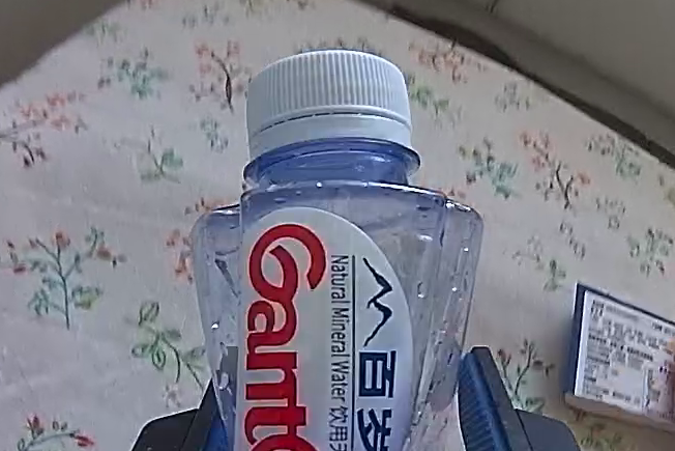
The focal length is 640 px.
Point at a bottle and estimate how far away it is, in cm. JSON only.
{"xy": [334, 283], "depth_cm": 9.1}
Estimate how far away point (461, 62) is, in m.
0.409
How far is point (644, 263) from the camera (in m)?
0.356
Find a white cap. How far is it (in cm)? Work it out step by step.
Pixel: (311, 95)
Opposite edges: (247, 107), (408, 96)
Apparent span = sqrt((408 - 247)**2 + (107 - 96)**2) = 161 px
Actual span ~ 2.9 cm
Depth = focal length * actual span / apparent span = 640 * 2.9 / 161 = 11.5 cm
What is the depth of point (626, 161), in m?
0.420
